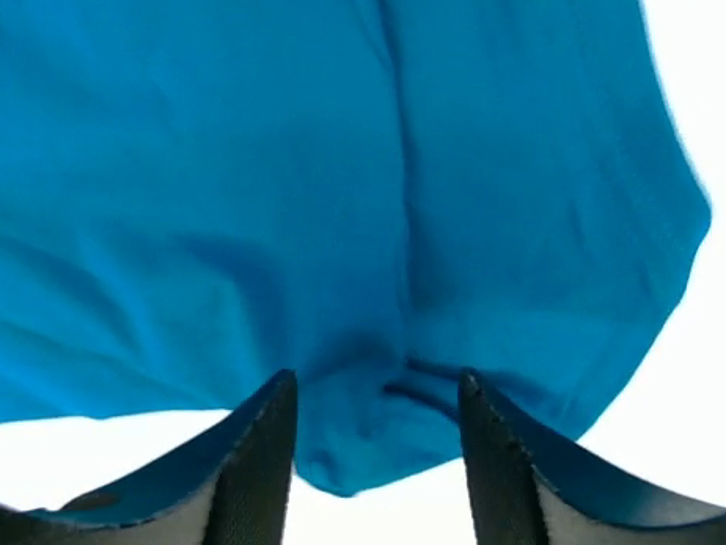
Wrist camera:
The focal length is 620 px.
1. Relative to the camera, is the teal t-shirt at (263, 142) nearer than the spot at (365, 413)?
yes
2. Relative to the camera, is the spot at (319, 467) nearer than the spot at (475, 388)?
no
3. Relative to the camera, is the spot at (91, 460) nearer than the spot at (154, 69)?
no
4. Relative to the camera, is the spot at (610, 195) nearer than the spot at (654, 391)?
yes
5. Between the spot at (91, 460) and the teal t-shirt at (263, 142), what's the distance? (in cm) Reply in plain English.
About 14.2 cm apart.
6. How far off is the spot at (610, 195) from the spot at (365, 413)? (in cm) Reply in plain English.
Looks like 9.1 cm.
